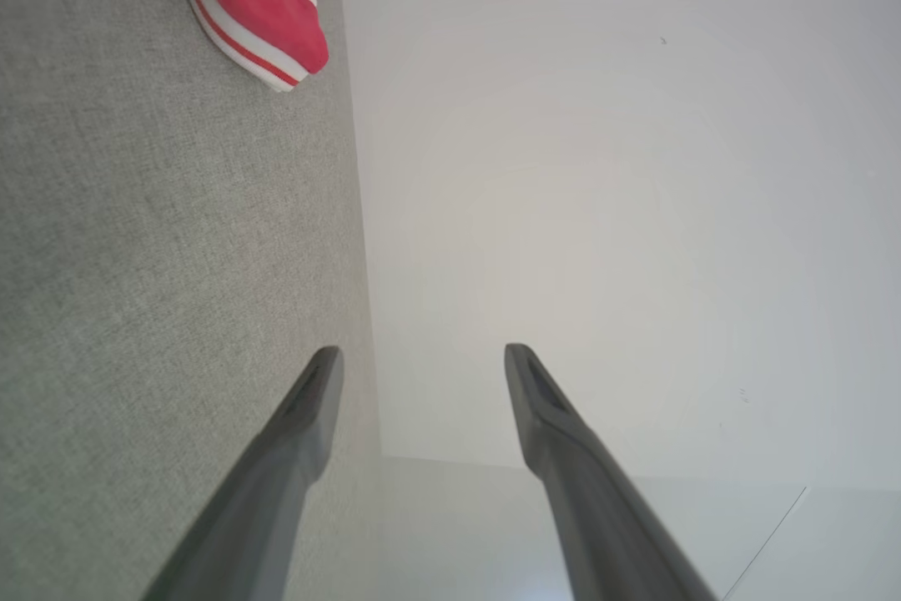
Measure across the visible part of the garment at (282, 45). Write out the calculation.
Physical size ≈ 4.9 cm
Edge pixels: (215, 45), (327, 45)
Size in the image = 327 - 215 = 112 px
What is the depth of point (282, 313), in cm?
23.0
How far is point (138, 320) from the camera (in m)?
0.139
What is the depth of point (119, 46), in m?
0.125
